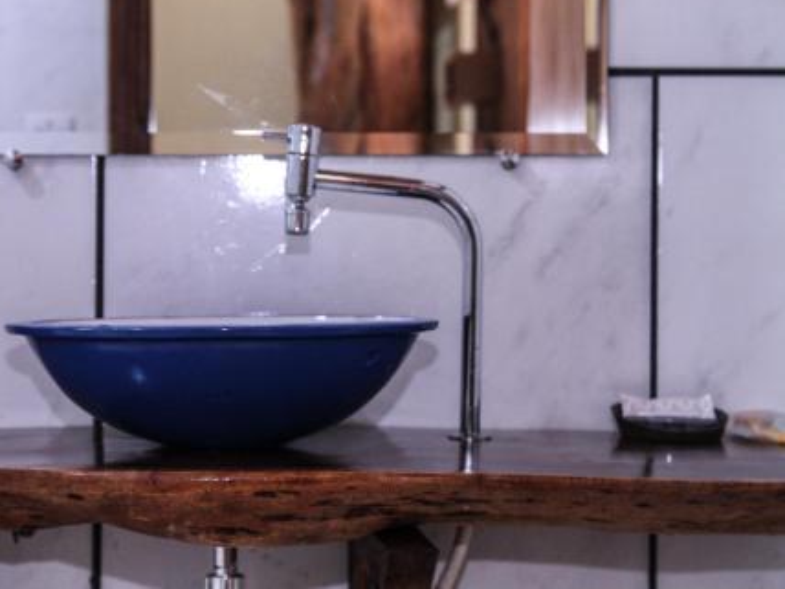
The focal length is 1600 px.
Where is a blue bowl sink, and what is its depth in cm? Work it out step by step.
Location: (221, 371)
Edge pixels: (8, 331), (397, 367)
Apparent span = sqrt((397 - 8)^2 + (367 - 331)^2) = 391 px
Real span ≈ 36.6 cm
Depth = focal length * real span / apparent span = 1600 * 36.6 / 391 = 149.8 cm
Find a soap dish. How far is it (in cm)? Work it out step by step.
Location: (670, 428)
Edge pixels: (617, 424), (723, 430)
Apparent span = sqrt((723 - 617)^2 + (430 - 424)^2) = 106 px
Real span ≈ 11.1 cm
Depth = focal length * real span / apparent span = 1600 * 11.1 / 106 = 167.5 cm
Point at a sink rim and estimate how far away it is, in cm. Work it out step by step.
Location: (222, 325)
Edge pixels: (6, 329), (435, 325)
Apparent span = sqrt((435 - 6)^2 + (329 - 325)^2) = 429 px
Real span ≈ 40.2 cm
Depth = focal length * real span / apparent span = 1600 * 40.2 / 429 = 149.9 cm
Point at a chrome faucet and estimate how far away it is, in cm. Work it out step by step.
Location: (408, 188)
Edge pixels: (301, 125), (477, 441)
Apparent span = sqrt((477 - 301)^2 + (441 - 125)^2) = 362 px
Real span ≈ 36.2 cm
Depth = focal length * real span / apparent span = 1600 * 36.2 / 362 = 160.0 cm
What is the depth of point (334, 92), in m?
1.773
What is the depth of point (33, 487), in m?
1.464
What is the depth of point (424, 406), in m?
1.783
